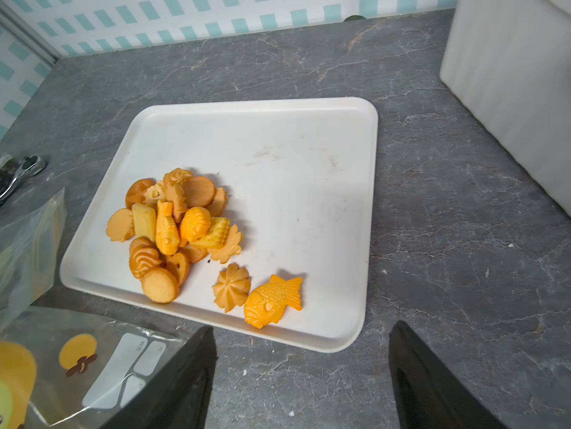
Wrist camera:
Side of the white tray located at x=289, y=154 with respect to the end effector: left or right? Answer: Left.
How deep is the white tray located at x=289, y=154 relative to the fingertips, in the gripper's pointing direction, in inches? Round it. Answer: Approximately 10 in.
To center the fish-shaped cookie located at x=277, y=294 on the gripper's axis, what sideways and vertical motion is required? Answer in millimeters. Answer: Left: 22 mm, down: 86 mm.
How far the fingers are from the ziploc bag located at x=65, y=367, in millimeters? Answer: Approximately 339 mm.
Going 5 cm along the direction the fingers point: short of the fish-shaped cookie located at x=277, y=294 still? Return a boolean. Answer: True
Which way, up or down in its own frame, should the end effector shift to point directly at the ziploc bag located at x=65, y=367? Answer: Down.
